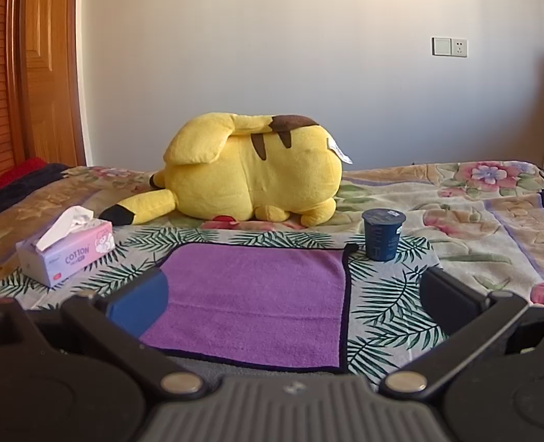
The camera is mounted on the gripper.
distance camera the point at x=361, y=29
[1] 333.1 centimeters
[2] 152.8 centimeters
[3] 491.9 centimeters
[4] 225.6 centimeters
2
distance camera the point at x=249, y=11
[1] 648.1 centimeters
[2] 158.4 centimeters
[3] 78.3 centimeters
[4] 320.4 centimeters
2
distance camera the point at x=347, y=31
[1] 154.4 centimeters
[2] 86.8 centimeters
1
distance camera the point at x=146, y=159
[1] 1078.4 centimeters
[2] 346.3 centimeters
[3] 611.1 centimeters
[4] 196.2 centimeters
4
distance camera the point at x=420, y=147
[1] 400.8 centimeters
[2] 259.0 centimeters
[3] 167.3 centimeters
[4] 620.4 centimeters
3
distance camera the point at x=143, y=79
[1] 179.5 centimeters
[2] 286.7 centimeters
1
